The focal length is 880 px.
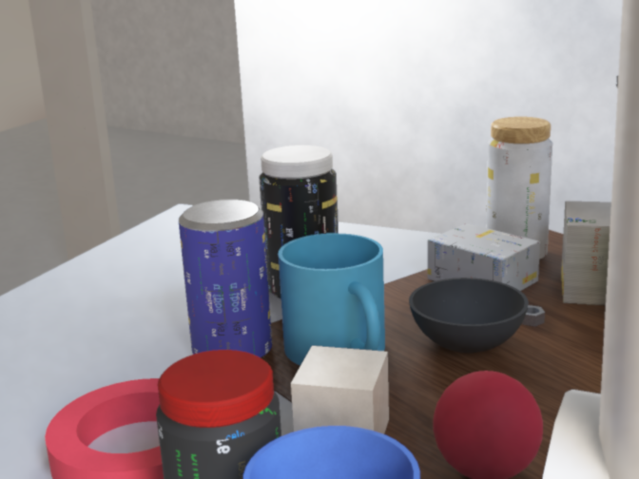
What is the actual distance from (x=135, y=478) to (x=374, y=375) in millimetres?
161

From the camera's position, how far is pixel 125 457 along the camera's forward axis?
544 millimetres

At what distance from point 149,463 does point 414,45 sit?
731 mm

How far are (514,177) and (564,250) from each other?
8.7 centimetres

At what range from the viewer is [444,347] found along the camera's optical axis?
0.698m

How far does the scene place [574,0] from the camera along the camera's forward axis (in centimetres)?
101.5

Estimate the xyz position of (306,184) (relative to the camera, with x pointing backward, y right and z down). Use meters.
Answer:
(-0.770, -0.011, -0.048)

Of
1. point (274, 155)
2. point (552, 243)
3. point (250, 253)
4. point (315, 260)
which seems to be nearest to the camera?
point (250, 253)

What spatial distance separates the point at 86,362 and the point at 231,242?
0.171 meters

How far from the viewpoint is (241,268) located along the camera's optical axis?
66.6cm

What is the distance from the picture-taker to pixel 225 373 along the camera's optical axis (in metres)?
0.471

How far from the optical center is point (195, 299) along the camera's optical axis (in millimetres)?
680

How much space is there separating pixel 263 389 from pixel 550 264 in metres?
0.489

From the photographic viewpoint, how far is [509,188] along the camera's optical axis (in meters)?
0.842

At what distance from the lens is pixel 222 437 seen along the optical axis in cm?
44.8

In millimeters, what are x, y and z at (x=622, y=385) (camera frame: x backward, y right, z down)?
(-298, 103, 50)

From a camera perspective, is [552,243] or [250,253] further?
[552,243]

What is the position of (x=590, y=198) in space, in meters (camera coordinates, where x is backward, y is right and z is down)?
(-1.083, 0.335, -0.051)

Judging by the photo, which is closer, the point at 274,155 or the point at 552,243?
the point at 274,155

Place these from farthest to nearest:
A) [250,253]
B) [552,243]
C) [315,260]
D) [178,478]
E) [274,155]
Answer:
[552,243] → [274,155] → [315,260] → [250,253] → [178,478]

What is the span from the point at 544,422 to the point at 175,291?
1.291ft

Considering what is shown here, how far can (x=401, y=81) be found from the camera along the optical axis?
3.739ft

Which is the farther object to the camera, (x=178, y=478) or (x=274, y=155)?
(x=274, y=155)
